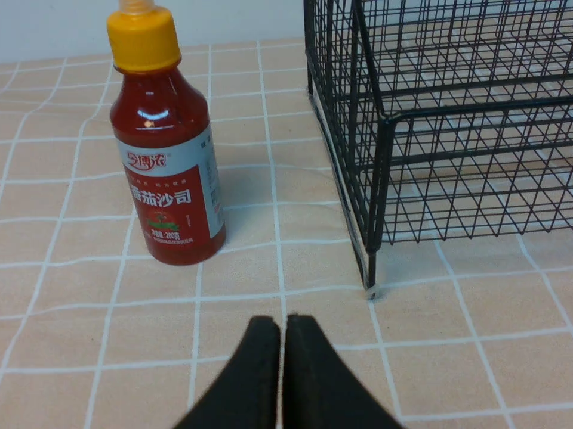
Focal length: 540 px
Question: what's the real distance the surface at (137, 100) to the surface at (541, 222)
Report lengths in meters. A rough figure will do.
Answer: ~0.25 m

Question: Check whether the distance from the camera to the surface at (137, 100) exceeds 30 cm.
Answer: nope

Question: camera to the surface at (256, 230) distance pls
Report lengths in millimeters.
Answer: ~341 mm

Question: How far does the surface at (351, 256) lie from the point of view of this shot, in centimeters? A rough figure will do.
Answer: ~32 cm

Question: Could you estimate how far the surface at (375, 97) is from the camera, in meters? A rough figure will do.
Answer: ~0.23 m

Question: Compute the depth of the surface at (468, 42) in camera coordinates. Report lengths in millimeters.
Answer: ~516 mm

